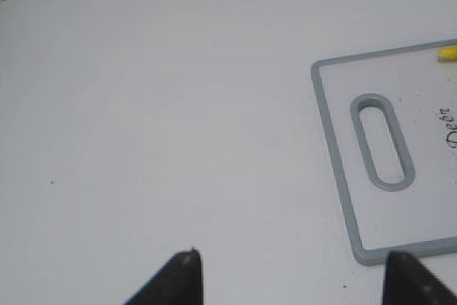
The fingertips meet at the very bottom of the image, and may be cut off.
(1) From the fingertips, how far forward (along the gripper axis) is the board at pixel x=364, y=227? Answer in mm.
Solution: About 271 mm.
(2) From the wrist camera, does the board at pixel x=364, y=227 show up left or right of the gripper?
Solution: The board at pixel x=364, y=227? right.
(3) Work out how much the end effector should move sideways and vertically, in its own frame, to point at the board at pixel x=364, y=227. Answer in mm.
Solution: Go 63 mm right and 131 mm down.
